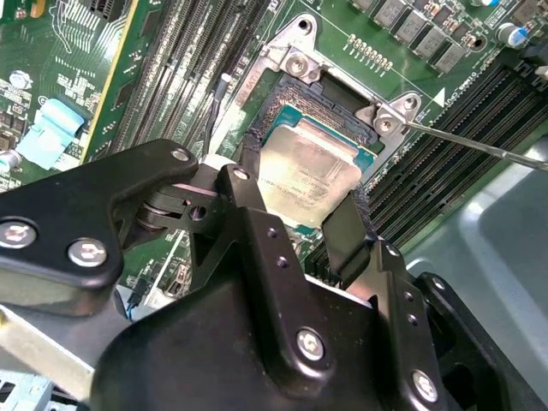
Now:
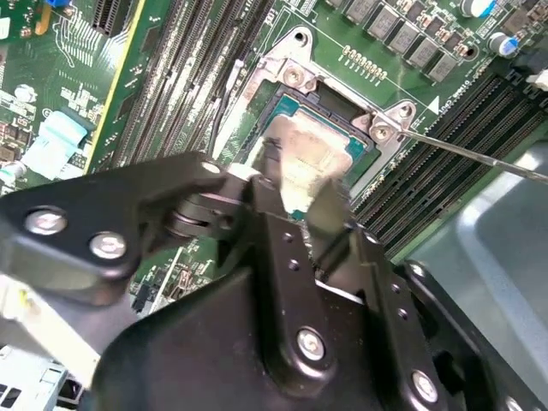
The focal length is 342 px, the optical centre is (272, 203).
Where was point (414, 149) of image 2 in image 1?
[419, 142]
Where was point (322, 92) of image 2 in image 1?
[325, 82]
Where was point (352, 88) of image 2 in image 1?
[356, 78]
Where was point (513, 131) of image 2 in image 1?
[519, 125]
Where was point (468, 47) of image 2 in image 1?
[476, 38]
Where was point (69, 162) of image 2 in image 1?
[66, 152]
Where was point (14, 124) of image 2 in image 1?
[8, 112]
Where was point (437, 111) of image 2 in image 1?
[443, 104]
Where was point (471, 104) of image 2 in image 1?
[477, 97]
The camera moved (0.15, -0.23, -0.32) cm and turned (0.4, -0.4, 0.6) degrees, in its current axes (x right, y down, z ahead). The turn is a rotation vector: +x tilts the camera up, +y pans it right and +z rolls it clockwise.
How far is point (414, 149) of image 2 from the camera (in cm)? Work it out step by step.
Match in image 1: (419, 142)
Lens distortion: small
Corrected for the turn = (419, 142) rotated by (-0.4, 0.4, -0.6) degrees = (421, 143)
Parallax in x = 421 − 414 = 7 px, too small to triangulate
Depth ≈ 16.0 cm
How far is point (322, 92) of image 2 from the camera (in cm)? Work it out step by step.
Match in image 1: (325, 82)
Lens distortion: small
Corrected for the turn = (325, 82) rotated by (-0.4, 0.4, -0.6) degrees = (326, 84)
Parallax in y = 84 − 92 = -8 px, too small to triangulate
Depth ≈ 14.5 cm
